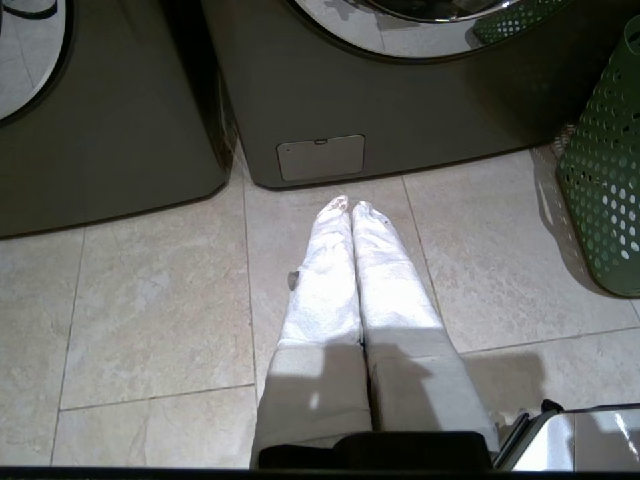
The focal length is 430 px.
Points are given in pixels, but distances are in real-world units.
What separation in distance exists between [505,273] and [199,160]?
0.597m

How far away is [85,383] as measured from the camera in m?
0.736

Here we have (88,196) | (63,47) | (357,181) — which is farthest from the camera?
(357,181)

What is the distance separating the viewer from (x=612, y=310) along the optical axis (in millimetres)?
760

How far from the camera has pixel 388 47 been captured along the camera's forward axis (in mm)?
623

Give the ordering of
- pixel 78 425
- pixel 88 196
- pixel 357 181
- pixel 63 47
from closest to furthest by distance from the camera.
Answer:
pixel 63 47 < pixel 78 425 < pixel 88 196 < pixel 357 181

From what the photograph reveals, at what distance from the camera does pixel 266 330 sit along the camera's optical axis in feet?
2.524

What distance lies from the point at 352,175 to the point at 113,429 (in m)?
0.617

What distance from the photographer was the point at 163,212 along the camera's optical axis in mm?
903

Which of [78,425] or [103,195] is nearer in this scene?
[78,425]

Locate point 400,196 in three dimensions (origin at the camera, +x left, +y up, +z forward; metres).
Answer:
(-0.156, 0.089, 0.893)

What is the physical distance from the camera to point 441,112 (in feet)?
2.538

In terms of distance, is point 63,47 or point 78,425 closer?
point 63,47

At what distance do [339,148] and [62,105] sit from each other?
1.467ft

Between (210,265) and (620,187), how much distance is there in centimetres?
69.5

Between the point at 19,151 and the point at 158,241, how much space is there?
0.924 ft

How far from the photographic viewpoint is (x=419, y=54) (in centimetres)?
64.2

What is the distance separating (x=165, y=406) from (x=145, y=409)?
0.032 metres

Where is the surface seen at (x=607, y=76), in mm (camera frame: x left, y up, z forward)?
(-441, 253, 691)

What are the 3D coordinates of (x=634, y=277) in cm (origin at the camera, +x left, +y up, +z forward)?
(-48.7, -5.9, 69.5)

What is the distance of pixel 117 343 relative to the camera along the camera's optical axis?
0.769 meters

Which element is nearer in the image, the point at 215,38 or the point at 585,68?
the point at 215,38

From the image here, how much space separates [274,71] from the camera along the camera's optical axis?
0.648 m
